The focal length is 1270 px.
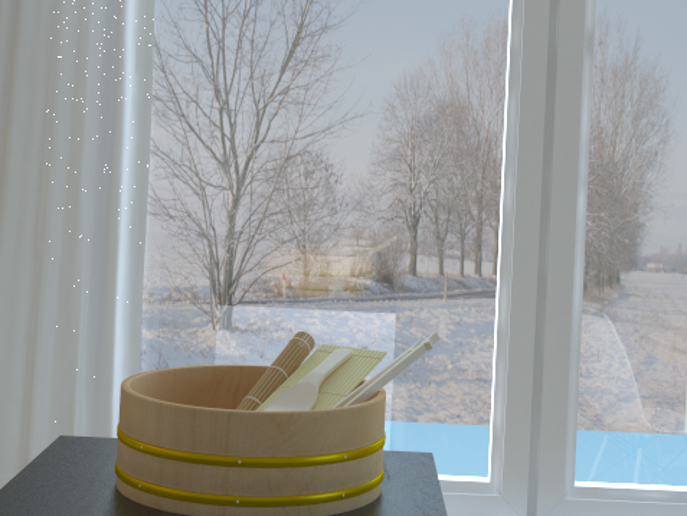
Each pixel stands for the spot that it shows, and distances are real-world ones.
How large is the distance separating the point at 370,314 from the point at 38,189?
86 centimetres

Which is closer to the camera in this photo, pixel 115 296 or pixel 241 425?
pixel 241 425

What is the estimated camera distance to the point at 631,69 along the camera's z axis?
315 centimetres

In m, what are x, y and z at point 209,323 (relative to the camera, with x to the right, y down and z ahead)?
(-0.33, 0.16, 3.22)

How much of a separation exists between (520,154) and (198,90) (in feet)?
2.69

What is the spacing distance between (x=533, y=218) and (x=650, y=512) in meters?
0.78

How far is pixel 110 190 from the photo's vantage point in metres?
3.02

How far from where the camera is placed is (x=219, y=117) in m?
3.18

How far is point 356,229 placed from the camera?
319 cm

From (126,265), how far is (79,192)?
0.68 feet

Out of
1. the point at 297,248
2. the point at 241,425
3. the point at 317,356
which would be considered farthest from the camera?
the point at 297,248

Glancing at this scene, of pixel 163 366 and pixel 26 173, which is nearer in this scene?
pixel 26 173

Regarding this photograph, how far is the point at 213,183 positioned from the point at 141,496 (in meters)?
1.55

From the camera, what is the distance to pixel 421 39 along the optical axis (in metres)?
3.16

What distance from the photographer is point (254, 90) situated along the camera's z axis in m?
3.17

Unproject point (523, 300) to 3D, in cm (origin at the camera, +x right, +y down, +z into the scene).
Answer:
(45, 10, 317)

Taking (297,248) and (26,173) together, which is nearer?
(26,173)

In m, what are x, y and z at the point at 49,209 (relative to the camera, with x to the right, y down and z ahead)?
(-0.69, -0.11, 3.00)

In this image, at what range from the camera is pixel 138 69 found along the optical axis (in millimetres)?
3051

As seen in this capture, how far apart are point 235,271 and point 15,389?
23.2 inches

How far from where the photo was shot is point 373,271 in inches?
126

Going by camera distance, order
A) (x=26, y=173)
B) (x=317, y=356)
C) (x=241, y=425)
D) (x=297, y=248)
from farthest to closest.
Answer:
(x=297, y=248)
(x=26, y=173)
(x=317, y=356)
(x=241, y=425)

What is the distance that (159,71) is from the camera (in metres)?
3.17
